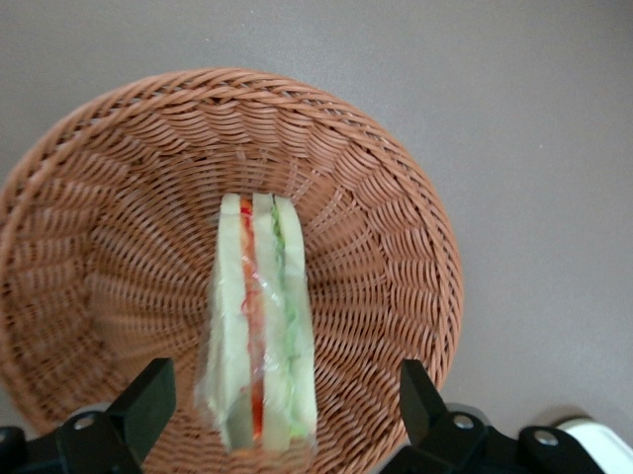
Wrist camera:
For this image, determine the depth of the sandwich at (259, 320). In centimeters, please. Depth: 19.6 cm.
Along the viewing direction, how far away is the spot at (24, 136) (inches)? Its depth is about 10.0 in.
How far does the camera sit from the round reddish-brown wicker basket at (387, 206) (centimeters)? Close to 25.0 cm.
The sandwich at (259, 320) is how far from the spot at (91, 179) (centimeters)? Close to 14.2 cm.
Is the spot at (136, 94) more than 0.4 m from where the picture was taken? no
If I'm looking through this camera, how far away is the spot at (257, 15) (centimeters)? About 24.8 cm.
